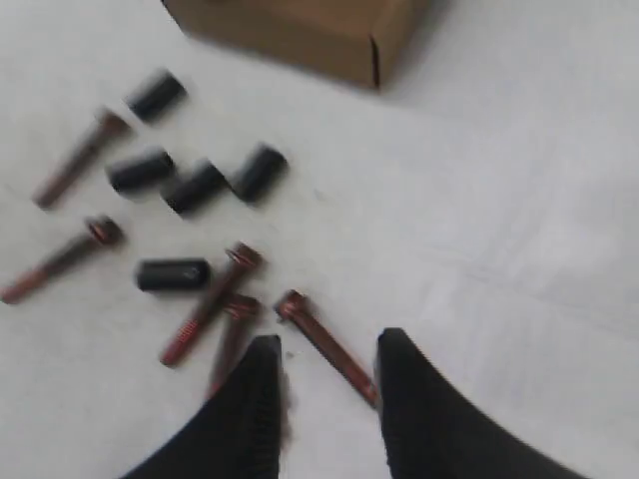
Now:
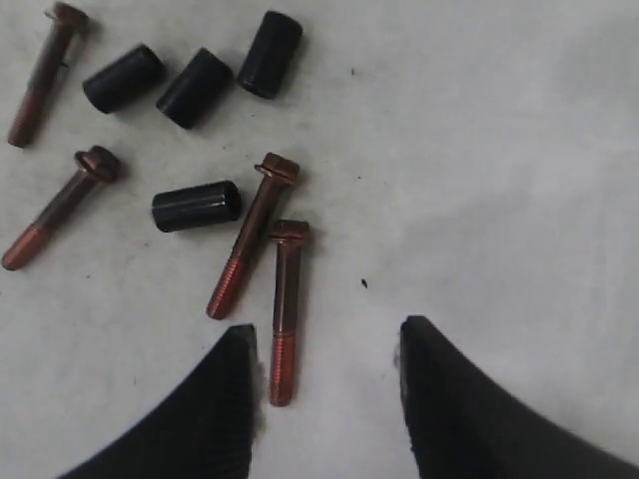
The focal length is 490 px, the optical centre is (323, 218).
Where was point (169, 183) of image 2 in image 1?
[155, 252]
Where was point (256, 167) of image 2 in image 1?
[226, 251]
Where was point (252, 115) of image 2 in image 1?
[232, 212]
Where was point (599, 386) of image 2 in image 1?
hidden
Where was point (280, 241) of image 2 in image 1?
[231, 311]
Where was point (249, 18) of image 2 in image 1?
[244, 142]
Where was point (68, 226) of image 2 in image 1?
[63, 273]
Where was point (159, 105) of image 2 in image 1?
[162, 192]
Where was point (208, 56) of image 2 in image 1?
[209, 164]
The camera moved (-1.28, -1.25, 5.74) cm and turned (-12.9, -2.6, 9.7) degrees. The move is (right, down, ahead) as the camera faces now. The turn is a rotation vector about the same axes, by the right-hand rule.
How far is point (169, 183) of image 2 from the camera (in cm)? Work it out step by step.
Same point in image 1: (155, 252)
Lens distortion: small
Corrected for the turn = (155, 252) rotated by (12.9, 2.6, -9.7) degrees = (178, 168)
Disparity in y = 168 - 183 = -15 px
Pixels from centre = 168 - 218 = -50 px
Depth = (focal length · move down - pixels from centre · move ahead) / disparity = (490 · (-1.25) - (-50) · 5.74) / (-15) = (-612.5 - (-287)) / (-15) = -325.5 / (-15) = 21.7 cm
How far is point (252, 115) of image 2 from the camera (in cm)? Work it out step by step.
Same point in image 1: (232, 212)
Lens distortion: small
Corrected for the turn = (232, 212) rotated by (12.9, 2.6, -9.7) degrees = (244, 115)
Disparity in x = 244 - 252 = -8 px, too small to triangulate
Depth by eye ≈ 21.2 cm
